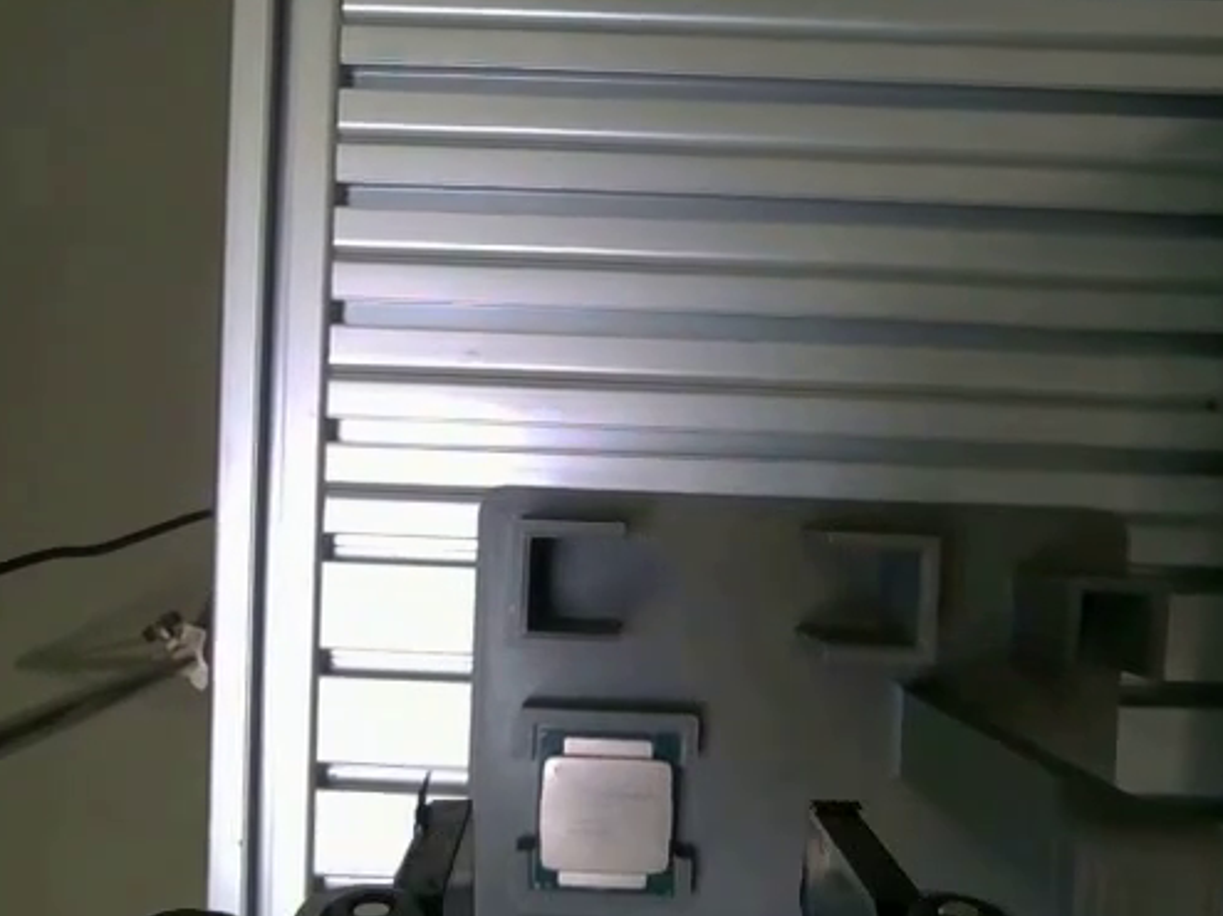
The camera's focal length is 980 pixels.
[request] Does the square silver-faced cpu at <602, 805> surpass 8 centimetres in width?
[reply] no
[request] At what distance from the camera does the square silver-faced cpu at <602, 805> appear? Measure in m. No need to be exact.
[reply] 0.32 metres
